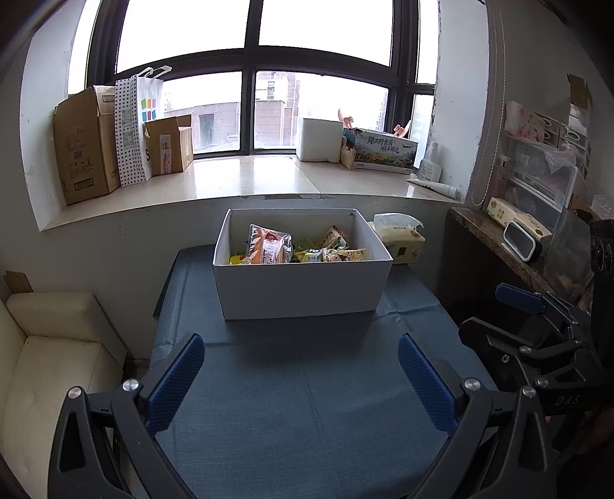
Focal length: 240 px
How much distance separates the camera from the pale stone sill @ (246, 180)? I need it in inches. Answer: 24.7 inches.
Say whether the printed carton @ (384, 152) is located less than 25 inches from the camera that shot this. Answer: No.
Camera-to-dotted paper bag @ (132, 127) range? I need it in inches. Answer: 20.6 inches.
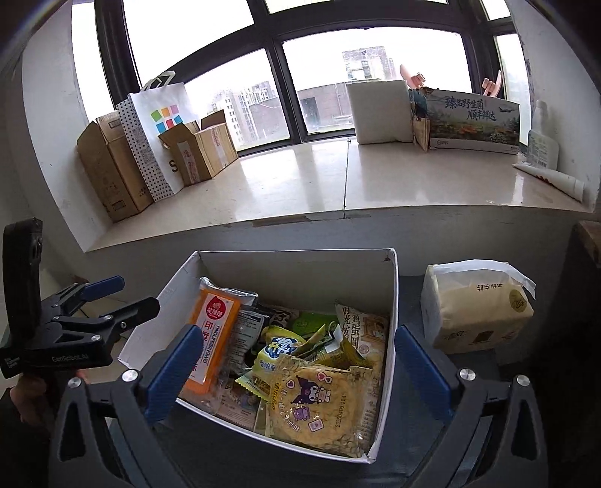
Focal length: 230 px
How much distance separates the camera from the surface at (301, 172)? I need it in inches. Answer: 18.8 inches.
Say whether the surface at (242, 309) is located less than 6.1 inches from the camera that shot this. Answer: No.
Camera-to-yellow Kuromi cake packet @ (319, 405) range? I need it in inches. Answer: 6.6 inches.
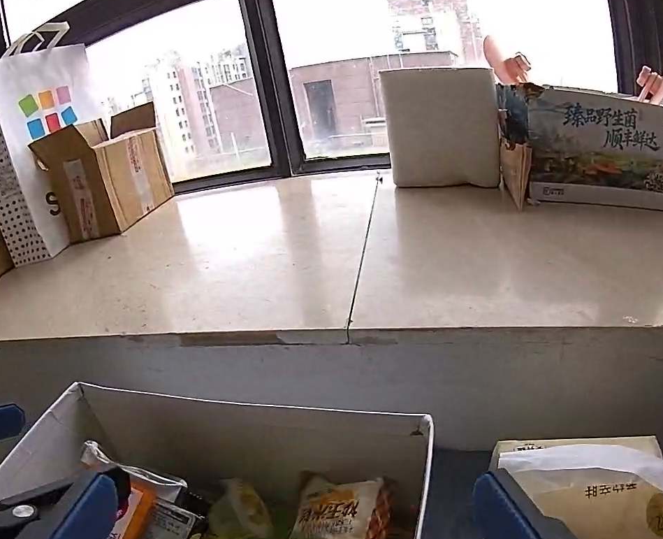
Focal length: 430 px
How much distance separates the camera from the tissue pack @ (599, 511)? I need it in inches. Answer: 7.3 inches.
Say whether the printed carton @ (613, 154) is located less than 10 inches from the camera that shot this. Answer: No.
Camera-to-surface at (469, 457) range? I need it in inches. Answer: 13.1 inches.
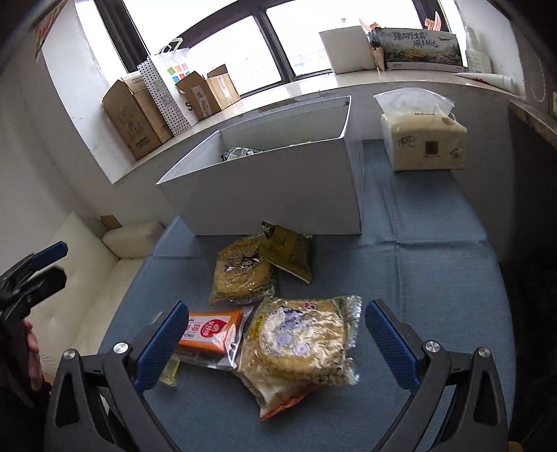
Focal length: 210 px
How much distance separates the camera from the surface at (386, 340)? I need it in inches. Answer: 3.1 inches.
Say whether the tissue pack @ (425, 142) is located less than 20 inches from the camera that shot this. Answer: Yes.
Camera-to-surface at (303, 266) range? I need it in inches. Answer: 8.6 inches.
